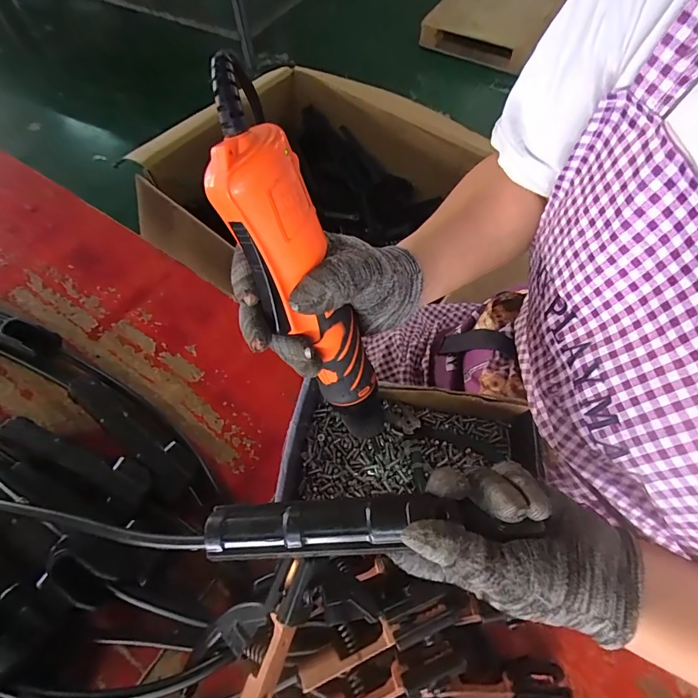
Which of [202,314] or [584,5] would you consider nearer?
[584,5]

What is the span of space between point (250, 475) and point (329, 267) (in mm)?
243

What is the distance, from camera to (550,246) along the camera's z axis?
0.290 metres

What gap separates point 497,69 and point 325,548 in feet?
7.598

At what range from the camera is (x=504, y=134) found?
33.6 cm

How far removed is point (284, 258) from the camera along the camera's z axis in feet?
0.675

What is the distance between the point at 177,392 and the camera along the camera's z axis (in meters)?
0.412

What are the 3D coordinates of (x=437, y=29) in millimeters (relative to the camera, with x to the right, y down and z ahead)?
(457, -1652, 2069)

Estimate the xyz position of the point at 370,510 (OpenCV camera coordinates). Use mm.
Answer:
(13, 98, 252)

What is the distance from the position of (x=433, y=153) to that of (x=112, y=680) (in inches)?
41.20

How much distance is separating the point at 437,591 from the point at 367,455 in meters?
0.128

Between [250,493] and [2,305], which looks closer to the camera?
[250,493]

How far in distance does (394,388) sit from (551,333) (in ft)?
0.440

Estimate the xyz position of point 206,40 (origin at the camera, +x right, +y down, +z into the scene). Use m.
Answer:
(-0.589, -1.277, 1.639)

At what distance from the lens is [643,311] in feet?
0.732

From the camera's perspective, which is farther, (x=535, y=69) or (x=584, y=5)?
(x=535, y=69)

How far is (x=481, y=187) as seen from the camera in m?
0.340

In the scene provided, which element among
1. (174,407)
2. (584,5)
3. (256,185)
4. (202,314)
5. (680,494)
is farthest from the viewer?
(202,314)

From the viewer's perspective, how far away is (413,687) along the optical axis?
25.3cm

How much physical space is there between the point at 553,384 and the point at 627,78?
0.585ft

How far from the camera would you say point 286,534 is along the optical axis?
9.94 inches

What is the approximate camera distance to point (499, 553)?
21.7cm

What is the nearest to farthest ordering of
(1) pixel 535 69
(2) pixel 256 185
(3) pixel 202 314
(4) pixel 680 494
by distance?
(2) pixel 256 185 < (4) pixel 680 494 < (1) pixel 535 69 < (3) pixel 202 314
